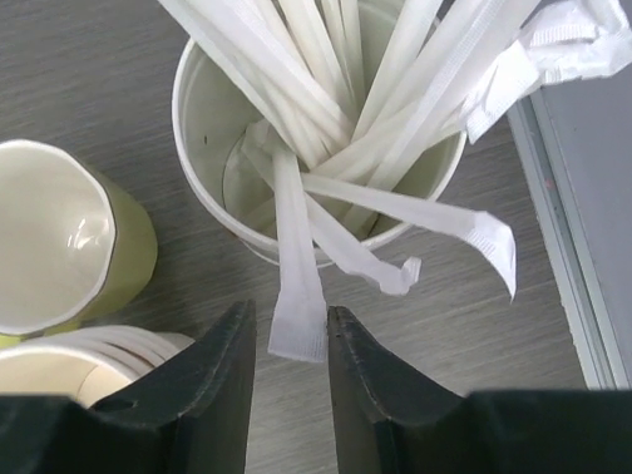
Prompt: Work out how far the spot at pixel (131, 337) is from the spot at pixel (523, 128). Answer in centimeters.
Response: 30.2 centimetres.

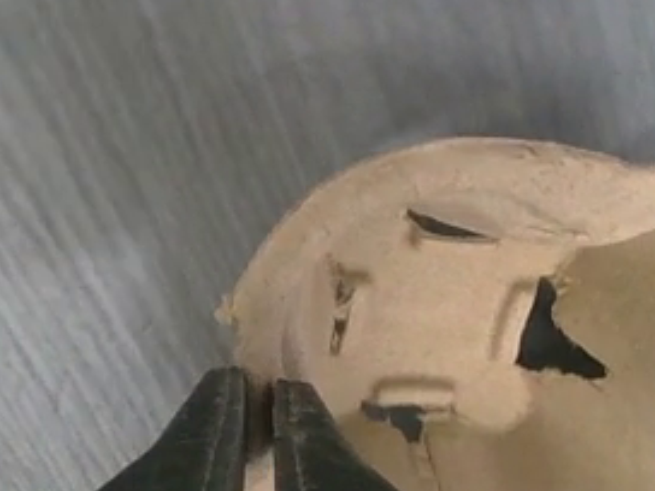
Prompt: Work out how far the spot at pixel (90, 37) is from the spot at pixel (651, 111). Answer in centimeters.
Response: 12.6 centimetres.

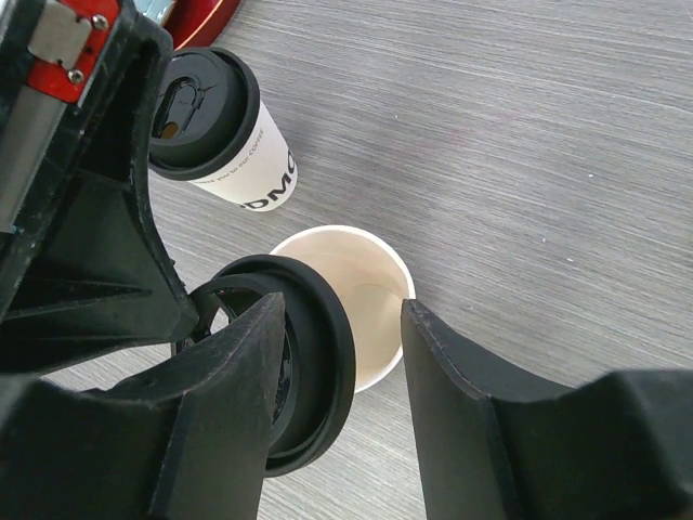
Prompt: Work out how far the spot at pixel (651, 114) is from the spot at pixel (505, 27). Answer in centimeters.
Response: 13.2 centimetres.

